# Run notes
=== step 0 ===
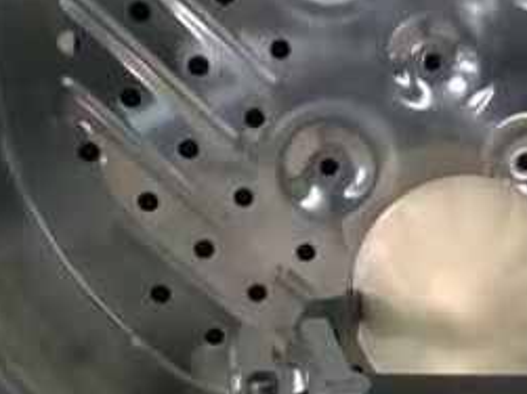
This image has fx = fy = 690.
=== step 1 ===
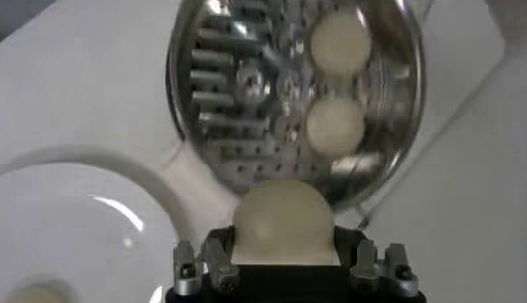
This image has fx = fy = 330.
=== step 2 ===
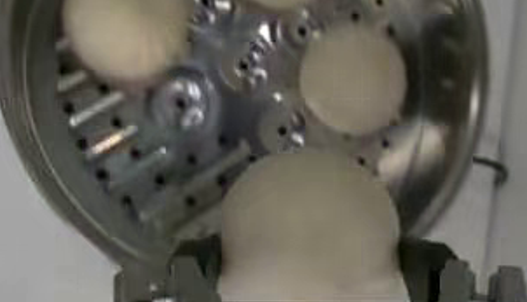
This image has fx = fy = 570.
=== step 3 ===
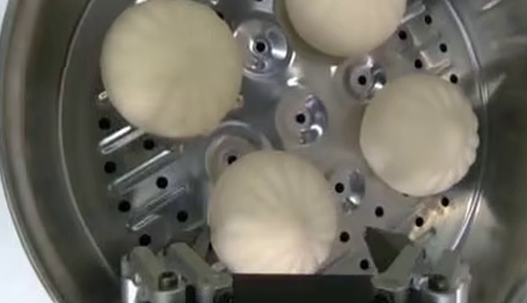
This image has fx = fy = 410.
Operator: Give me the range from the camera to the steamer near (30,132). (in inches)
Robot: approximately 6.9 inches
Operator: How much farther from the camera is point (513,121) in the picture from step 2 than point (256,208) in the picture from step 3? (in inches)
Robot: 14.6 inches
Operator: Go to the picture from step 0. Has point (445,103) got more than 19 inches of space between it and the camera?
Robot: nope
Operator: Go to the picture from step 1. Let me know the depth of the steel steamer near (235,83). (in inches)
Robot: approximately 15.5 inches
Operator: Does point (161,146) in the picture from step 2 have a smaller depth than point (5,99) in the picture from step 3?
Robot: nope
